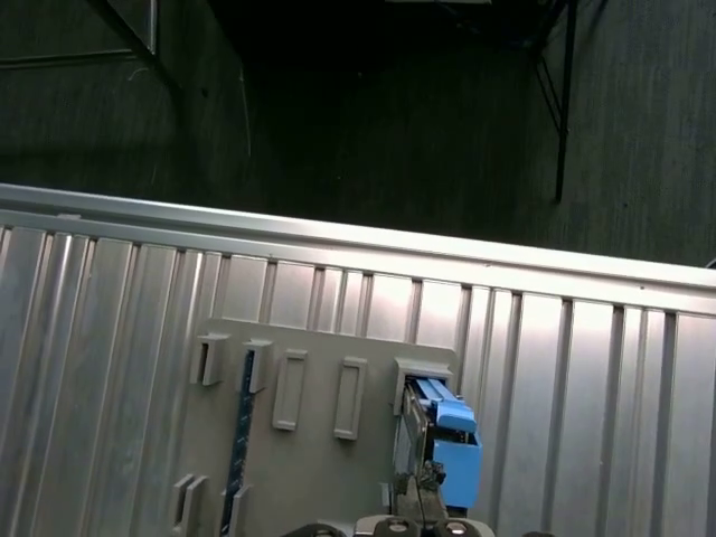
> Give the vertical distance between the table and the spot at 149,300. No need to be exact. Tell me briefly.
The spot at 149,300 is 0 in above the table.
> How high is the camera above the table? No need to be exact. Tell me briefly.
The lens's height over the table is 14 in.
